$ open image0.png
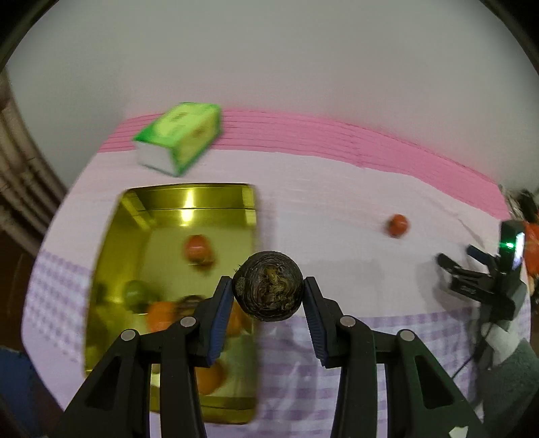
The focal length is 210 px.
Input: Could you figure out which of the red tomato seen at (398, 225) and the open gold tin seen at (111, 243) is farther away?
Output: The red tomato
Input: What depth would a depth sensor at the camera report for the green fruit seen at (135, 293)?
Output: 16.7 cm
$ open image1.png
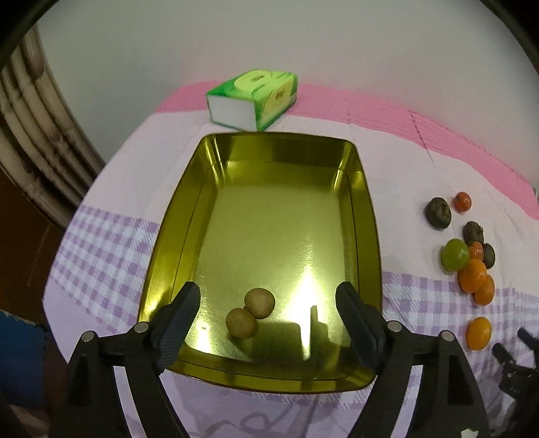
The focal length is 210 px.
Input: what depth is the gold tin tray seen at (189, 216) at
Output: 20.5 cm
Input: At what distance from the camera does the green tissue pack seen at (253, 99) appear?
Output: 23.8 cm
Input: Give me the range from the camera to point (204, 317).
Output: 16.9 cm
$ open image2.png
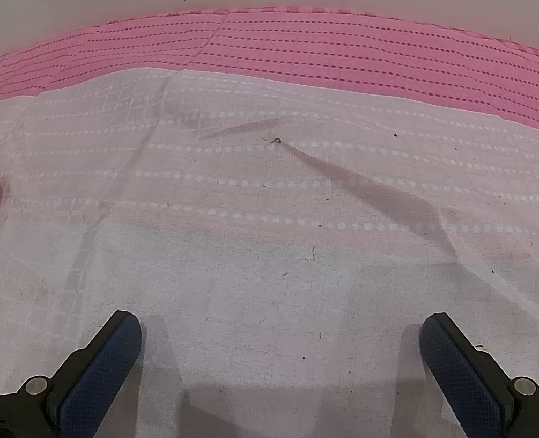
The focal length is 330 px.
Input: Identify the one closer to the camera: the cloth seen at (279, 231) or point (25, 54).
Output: The cloth seen at (279, 231)
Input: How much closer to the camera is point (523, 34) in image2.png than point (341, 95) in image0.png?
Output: 9.2 cm
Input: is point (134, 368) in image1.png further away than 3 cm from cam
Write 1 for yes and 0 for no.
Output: 1
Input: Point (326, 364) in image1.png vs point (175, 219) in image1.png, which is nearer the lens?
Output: Point (326, 364) in image1.png
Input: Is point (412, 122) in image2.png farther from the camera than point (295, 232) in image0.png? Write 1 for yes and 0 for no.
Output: 0
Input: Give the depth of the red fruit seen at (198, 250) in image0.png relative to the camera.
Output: 20.3 cm
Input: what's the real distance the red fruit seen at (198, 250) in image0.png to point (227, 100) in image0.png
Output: 35.6 cm
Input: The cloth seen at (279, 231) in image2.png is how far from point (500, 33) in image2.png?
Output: 36.1 cm
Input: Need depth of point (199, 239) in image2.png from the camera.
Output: 13.4 cm
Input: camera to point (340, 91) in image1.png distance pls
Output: 36.4 cm
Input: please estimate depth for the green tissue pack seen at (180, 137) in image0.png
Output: 25.6 cm
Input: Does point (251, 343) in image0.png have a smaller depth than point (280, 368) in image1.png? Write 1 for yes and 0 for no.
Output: 0
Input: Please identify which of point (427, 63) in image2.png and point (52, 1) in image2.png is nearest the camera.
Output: Point (427, 63) in image2.png
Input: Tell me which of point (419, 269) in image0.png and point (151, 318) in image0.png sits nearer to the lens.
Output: Point (151, 318) in image0.png
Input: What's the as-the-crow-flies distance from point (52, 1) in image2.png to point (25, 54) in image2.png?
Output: 7.6 cm
